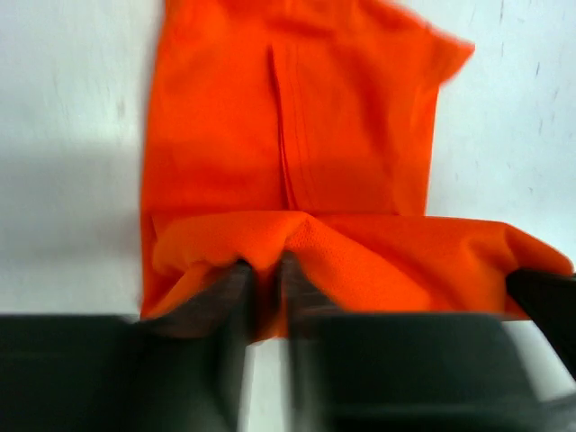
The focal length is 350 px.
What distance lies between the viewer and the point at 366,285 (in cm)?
15.4

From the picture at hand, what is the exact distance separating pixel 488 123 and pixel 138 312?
13.82 inches

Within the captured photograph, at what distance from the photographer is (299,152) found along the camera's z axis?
242 millimetres

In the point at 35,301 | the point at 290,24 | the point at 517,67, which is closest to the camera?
the point at 35,301

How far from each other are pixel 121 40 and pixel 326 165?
0.481 feet

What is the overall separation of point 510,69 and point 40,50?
1.292 feet

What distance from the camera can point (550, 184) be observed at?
0.41 metres

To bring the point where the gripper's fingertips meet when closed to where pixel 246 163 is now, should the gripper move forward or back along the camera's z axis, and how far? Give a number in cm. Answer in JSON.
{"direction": "forward", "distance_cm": 8.0}

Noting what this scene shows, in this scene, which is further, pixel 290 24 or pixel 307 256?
pixel 290 24

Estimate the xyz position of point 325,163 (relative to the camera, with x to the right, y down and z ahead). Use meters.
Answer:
(0.031, -0.040, 0.251)

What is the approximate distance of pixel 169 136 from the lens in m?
0.21

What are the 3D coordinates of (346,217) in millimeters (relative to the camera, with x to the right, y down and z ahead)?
(38, -1, 205)

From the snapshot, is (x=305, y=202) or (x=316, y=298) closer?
(x=316, y=298)

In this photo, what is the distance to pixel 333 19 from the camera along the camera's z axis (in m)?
0.24

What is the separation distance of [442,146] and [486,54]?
10.1cm

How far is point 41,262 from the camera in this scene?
192 mm

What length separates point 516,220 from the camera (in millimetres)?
386

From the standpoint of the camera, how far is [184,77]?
8.18 inches

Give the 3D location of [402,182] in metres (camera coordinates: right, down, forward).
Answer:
(0.097, -0.030, 0.283)

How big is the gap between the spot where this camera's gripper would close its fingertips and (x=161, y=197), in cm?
9.4

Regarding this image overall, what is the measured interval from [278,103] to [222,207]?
0.260ft

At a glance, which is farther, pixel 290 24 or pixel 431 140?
pixel 431 140

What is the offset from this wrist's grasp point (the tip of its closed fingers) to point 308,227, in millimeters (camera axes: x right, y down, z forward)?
(17, -13, 0)

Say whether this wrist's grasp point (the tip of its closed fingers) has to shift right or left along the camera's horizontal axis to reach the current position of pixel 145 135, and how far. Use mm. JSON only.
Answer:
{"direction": "left", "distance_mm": 74}

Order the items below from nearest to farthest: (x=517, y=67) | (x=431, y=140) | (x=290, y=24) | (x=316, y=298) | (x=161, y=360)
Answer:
(x=161, y=360)
(x=316, y=298)
(x=290, y=24)
(x=431, y=140)
(x=517, y=67)

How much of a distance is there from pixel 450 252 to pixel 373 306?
5.1 cm

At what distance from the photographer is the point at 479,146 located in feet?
1.12
